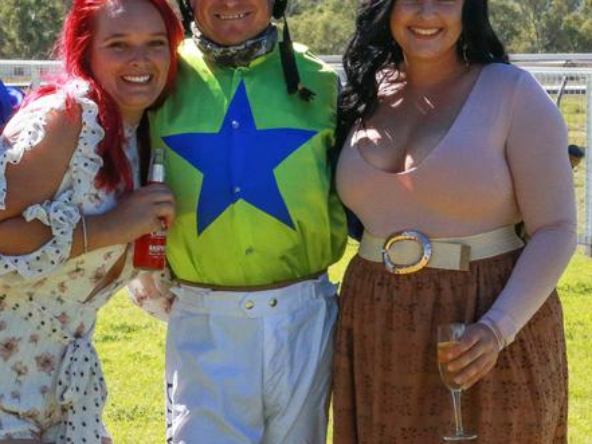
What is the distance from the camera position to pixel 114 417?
20.6 ft

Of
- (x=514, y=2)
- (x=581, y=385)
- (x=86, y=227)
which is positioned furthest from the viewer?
(x=514, y=2)

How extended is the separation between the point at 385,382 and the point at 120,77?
3.20ft

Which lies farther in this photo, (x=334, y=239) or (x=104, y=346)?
(x=104, y=346)

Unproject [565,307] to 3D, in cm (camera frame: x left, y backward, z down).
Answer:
(-156, -845, 50)

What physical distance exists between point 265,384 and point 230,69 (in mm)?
809

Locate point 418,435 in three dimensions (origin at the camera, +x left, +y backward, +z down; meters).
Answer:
(-0.30, -3.55, 0.52)

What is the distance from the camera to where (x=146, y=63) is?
11.2 feet

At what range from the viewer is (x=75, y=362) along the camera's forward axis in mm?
3341

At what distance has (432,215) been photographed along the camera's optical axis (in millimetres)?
3462

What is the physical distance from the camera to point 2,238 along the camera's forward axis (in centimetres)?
318

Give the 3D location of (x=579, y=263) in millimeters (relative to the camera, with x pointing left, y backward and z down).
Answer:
(-1935, -9990, 284)

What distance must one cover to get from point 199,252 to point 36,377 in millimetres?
566

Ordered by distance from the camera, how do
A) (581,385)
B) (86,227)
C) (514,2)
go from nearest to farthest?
(86,227), (581,385), (514,2)

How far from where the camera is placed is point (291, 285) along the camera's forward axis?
367 centimetres

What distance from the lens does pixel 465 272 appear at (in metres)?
3.48

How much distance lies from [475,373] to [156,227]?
0.80m

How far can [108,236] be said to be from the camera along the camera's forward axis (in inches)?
128

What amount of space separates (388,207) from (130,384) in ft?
11.7

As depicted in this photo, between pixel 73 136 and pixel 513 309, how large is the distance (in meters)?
1.09

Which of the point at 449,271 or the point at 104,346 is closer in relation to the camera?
the point at 449,271

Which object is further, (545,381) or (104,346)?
(104,346)

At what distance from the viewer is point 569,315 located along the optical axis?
8.23 meters
